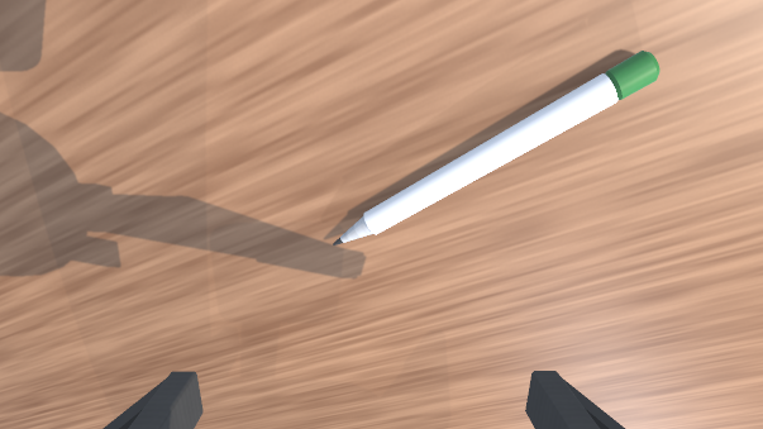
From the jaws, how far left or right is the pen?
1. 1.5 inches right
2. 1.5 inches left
1

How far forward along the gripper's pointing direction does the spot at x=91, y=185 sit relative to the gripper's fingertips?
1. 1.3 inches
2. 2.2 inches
2

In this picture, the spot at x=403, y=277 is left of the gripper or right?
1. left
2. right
2

